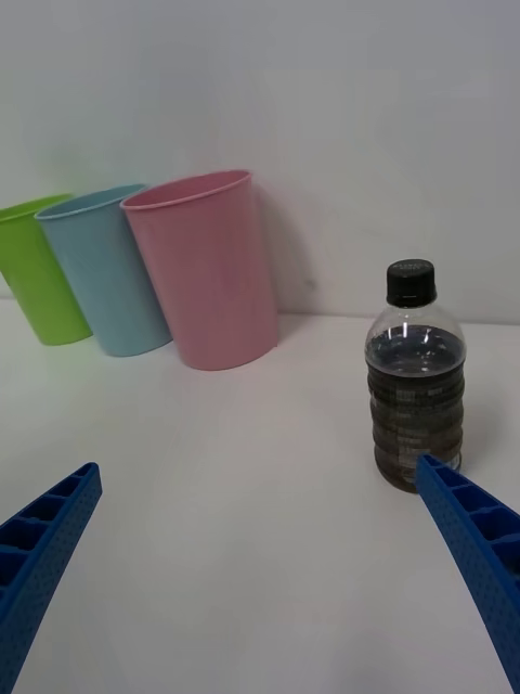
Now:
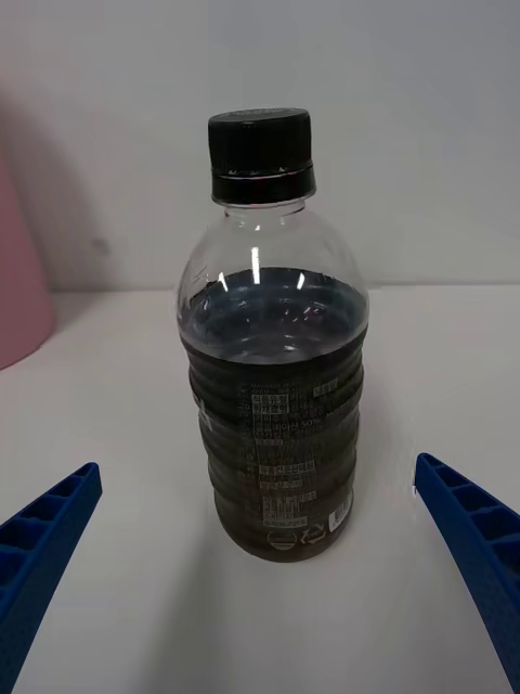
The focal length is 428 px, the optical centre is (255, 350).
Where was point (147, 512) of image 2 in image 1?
[333, 453]
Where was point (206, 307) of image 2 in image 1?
[379, 347]
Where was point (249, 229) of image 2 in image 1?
[403, 315]
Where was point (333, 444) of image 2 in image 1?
[440, 423]
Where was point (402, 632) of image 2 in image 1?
hidden
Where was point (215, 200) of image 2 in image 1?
[387, 302]
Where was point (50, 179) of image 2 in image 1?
[285, 240]
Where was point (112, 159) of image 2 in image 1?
[327, 229]
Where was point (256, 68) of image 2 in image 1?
[435, 171]
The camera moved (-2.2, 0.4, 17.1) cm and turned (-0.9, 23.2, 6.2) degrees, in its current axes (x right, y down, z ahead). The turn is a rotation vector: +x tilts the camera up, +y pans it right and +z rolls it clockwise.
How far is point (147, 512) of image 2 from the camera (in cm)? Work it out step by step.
Same point in image 1: (333, 453)
Lens distortion: small
Without the rotation = (333, 453) rotated by (0.9, -23.2, -6.2) degrees = (168, 447)
Parallax in y = 447 − 512 = -65 px
Pixels from centre = 447 − 350 = 97 px
Depth = (focal length × move down − pixels from centre × move ahead) ÷ parallax = (428 × 0.4 − 97 × 17.1) ÷ (-65) = (171.2 − 1658.7) ÷ (-65) = -1487.5 ÷ (-65) = 22.9 cm
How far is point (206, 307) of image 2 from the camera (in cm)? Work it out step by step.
Same point in image 1: (379, 347)
Lens distortion: small
Without the rotation = (379, 347) rotated by (0.9, -23.2, -6.2) degrees = (201, 337)
Parallax in y = 337 − 307 = 30 px
Pixels from centre = 337 − 350 = -13 px
Depth = (focal length × move down − pixels from centre × move ahead) ÷ parallax = (428 × 0.4 − (-13) × 17.1) ÷ 30 = (171.2 − (-222.3)) ÷ 30 = 393.5 ÷ 30 = 13.1 cm
